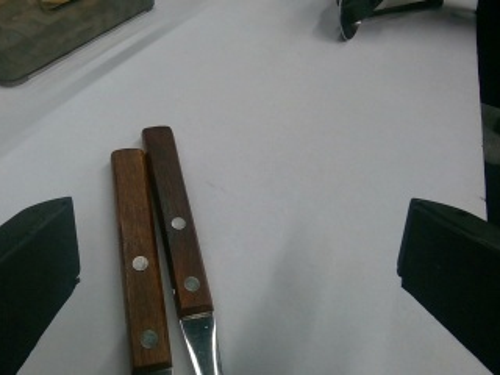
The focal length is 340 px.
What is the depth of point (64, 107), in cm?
19.1
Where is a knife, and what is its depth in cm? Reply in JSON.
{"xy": [192, 300], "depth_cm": 12.1}
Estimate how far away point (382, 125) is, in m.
0.217
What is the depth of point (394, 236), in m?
0.161
